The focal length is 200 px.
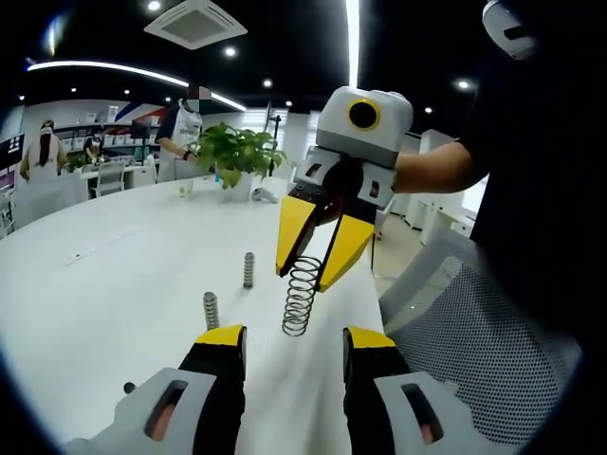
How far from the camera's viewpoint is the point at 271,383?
0.156 metres

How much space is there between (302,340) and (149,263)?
300 millimetres

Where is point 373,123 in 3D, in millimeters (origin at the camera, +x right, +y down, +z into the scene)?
(60, -92, 140)

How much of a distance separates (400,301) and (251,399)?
0.265 metres

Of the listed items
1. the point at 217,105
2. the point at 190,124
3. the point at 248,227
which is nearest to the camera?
the point at 248,227

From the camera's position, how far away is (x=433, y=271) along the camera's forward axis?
253 millimetres

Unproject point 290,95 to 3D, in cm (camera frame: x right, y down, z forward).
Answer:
(-22.8, -333.7, 396.4)

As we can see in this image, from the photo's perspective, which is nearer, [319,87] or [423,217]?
[319,87]

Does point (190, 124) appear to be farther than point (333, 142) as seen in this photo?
Yes

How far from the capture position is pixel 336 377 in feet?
0.559

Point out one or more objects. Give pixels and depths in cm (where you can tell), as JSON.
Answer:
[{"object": "mesh chair", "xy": [454, 302]}, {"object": "bare wire spring", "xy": [301, 297]}, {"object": "white table", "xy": [114, 284]}, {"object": "plant", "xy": [236, 152], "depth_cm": 70.7}]

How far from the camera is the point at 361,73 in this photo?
102.62 inches

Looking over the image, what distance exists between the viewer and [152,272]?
0.272m

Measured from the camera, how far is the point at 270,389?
14.9 cm

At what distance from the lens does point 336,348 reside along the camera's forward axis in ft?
0.694

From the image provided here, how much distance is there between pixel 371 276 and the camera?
390mm

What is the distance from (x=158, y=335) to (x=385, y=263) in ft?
8.482

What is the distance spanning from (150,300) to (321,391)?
0.247 m
